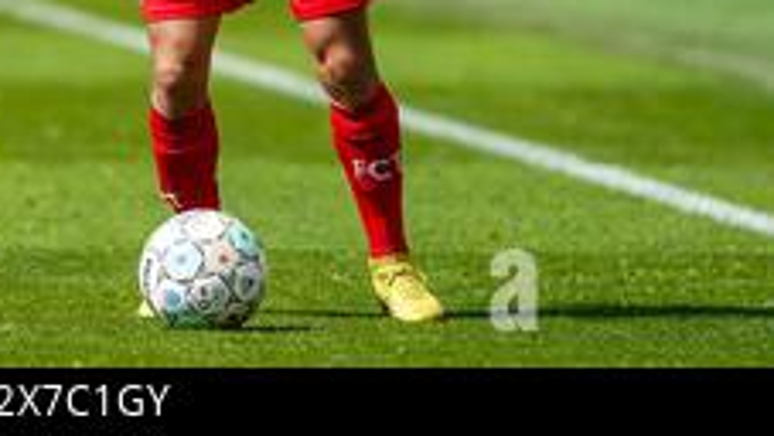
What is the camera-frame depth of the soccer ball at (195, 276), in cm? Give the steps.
Edge pixels: (137, 269), (268, 269)
Real size across the view: about 29.0 cm
Apparent size = 268 - 137 = 131 px
Focal length: about 8090 px
Distance = focal length * real size / apparent size = 8090 * 29.0 / 131 = 1790.9 cm
